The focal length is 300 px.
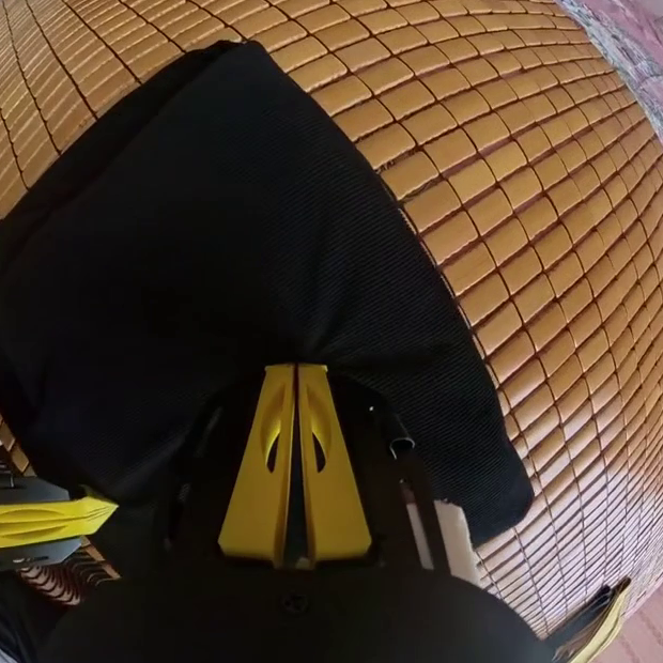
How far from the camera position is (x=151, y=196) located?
126 millimetres

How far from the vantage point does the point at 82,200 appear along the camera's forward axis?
0.400 feet

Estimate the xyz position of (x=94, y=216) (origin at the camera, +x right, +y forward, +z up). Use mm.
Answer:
(-123, 124, 66)

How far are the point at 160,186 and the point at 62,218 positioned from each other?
0.219ft

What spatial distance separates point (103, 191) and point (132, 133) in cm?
3.6

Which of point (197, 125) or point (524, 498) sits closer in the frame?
point (197, 125)

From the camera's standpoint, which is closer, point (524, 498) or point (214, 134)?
point (214, 134)

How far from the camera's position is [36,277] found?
123mm

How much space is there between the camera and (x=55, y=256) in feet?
0.403

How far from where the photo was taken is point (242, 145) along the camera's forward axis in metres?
0.127

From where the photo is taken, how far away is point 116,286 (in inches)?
5.12

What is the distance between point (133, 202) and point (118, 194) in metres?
0.012

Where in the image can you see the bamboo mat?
[530,195]

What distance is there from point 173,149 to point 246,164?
0.133ft

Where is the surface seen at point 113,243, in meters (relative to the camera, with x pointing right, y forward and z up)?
(-0.110, 0.126, 0.049)

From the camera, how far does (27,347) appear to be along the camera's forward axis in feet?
0.414

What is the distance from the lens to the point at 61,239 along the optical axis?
0.401 ft
